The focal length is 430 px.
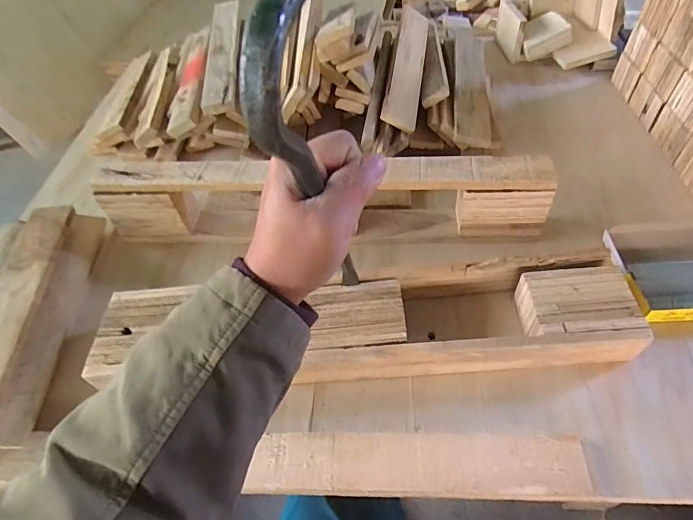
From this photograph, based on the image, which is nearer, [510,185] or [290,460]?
[290,460]

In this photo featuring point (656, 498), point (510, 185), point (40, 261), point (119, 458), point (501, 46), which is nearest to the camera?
point (119, 458)

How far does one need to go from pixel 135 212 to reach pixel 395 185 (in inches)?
15.94

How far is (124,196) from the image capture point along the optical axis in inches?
25.40

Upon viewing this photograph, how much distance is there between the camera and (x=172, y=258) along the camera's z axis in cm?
75.3

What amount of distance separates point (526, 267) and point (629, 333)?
0.436 ft

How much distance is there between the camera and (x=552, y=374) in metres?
0.507

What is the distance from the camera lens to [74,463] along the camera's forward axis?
24.8 centimetres

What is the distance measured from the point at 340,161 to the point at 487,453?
0.356 m

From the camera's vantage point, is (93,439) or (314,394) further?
(314,394)

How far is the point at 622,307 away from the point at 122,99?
3.237 feet

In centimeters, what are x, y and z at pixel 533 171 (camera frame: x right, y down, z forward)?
(24.5, -11.7, 55.8)

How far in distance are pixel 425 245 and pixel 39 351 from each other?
55.5cm

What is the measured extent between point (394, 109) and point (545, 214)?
0.292 metres

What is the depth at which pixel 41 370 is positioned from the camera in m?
0.587

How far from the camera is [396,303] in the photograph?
0.527 meters

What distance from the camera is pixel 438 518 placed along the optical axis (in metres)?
0.984

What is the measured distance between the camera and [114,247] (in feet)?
2.351

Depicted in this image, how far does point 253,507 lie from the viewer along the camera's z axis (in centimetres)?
105.4

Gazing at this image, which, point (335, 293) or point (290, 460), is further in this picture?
point (335, 293)

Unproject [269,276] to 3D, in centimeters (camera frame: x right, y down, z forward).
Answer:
(-4.9, 1.0, 27.7)

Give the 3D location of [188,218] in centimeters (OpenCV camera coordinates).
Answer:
(-25.0, -6.7, 69.0)

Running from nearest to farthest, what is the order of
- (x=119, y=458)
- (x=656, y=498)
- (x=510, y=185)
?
(x=119, y=458)
(x=656, y=498)
(x=510, y=185)
